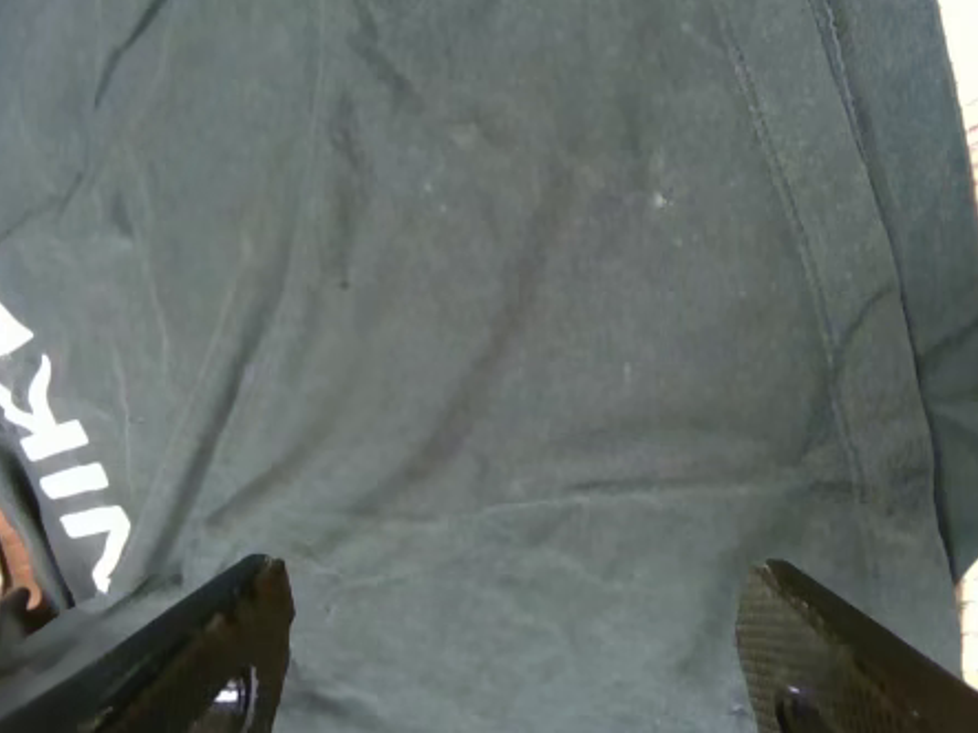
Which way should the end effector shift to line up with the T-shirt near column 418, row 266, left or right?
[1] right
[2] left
2
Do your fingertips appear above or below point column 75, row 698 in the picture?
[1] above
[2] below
1
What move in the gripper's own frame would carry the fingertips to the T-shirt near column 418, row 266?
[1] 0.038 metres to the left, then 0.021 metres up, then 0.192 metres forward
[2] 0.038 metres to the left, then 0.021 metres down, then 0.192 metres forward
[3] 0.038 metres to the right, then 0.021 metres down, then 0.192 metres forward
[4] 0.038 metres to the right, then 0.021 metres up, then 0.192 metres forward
2
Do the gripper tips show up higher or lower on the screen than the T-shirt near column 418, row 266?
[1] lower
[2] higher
1
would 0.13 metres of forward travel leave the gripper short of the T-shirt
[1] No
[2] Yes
2
